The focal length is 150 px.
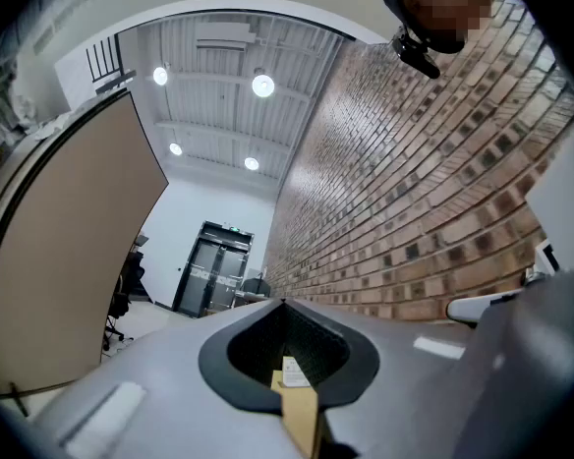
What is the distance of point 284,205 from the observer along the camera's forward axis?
10.789ft

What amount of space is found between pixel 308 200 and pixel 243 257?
3.483 meters

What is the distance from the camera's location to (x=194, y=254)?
158.40 inches

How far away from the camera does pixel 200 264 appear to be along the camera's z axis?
3990 millimetres

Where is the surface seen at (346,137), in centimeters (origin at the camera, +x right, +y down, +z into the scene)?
(48.7, -74.8, 105.2)

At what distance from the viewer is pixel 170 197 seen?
14.135 feet

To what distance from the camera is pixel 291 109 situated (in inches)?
138.99

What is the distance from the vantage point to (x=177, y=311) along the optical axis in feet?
10.639

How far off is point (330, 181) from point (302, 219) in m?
0.623

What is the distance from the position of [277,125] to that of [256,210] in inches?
114.72

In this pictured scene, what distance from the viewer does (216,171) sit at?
5.252 m

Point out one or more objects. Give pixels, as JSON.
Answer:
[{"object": "card stand", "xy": [293, 372]}]

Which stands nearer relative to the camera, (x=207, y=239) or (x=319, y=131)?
(x=319, y=131)

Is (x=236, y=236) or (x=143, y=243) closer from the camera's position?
(x=143, y=243)

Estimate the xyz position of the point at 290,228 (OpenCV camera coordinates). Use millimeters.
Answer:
(51, -15, 2155)

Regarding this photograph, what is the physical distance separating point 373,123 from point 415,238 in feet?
2.435

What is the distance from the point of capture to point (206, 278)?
3899 millimetres

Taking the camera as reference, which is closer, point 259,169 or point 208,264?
point 208,264
